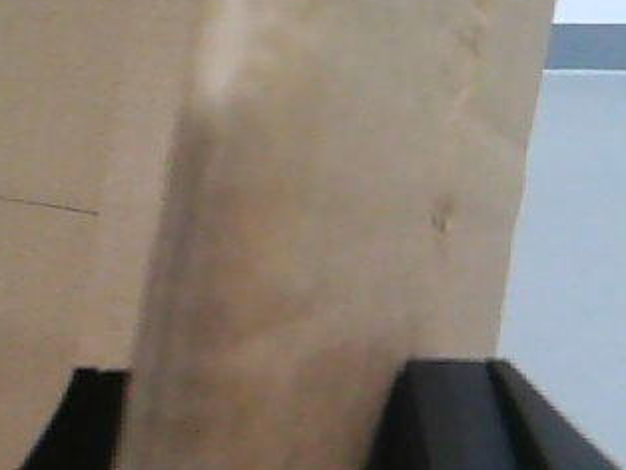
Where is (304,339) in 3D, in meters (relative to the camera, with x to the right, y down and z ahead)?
(-0.001, 0.008, 0.081)

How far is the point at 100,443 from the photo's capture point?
0.315 feet

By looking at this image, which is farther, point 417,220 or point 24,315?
point 24,315

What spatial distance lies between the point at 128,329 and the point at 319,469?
27.0 cm

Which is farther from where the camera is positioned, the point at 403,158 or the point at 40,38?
the point at 40,38

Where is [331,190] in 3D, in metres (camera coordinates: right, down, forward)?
(0.002, -0.004, 0.085)

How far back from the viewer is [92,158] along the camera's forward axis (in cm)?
35.5

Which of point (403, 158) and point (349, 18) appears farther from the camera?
point (403, 158)

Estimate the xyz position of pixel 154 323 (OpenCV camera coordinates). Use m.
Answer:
(-0.011, 0.006, 0.068)

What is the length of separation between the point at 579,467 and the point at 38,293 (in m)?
0.30

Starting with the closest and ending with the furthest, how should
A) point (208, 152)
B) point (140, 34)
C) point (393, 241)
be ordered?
1. point (208, 152)
2. point (393, 241)
3. point (140, 34)

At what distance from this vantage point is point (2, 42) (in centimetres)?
36.6

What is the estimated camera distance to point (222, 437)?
7.1 centimetres

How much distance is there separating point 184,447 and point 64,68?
1.022 feet

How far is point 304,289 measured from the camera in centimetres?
8.0

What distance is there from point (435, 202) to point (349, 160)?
4.2 cm

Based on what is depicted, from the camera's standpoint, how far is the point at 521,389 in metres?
0.10

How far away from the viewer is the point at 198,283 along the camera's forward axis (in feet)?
0.22

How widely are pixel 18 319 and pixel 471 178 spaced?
0.25 m

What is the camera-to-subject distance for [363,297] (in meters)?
0.10

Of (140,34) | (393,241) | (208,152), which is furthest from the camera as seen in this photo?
(140,34)

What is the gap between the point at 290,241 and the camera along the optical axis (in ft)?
0.25
